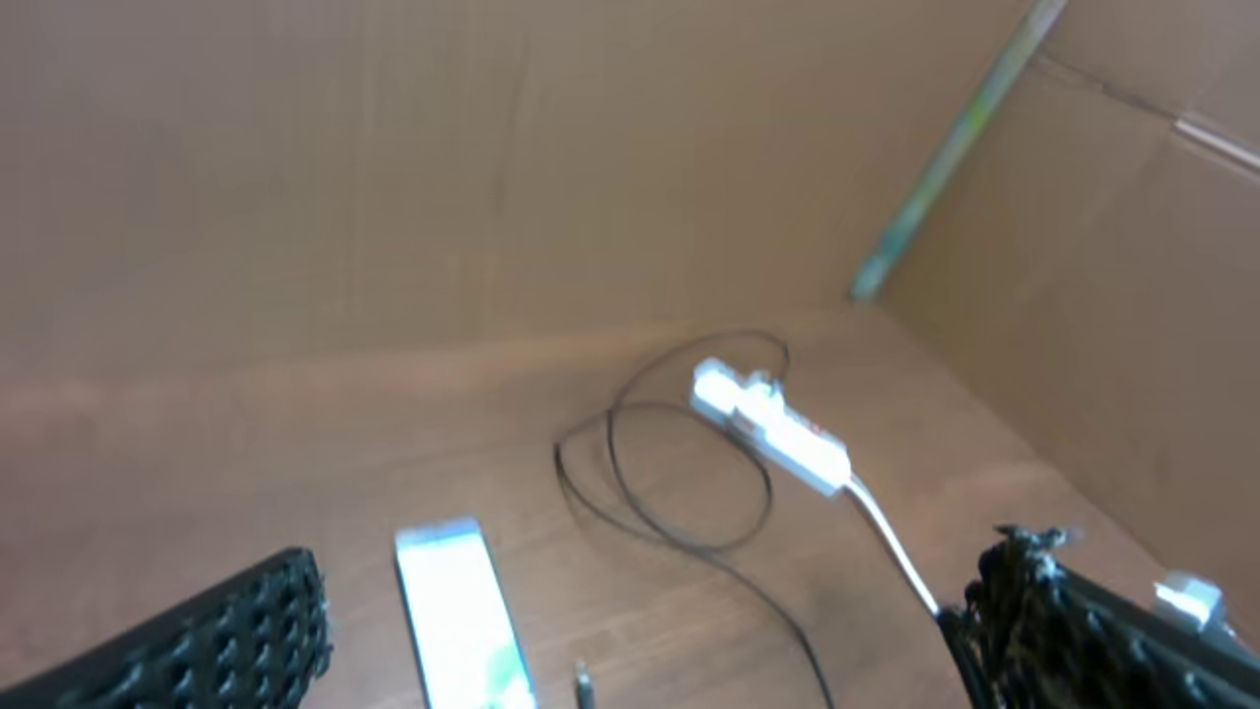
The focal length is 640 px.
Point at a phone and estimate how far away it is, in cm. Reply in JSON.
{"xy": [475, 676], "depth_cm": 47.9}
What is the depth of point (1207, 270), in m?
0.772
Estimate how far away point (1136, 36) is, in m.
0.806
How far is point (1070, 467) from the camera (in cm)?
91.6
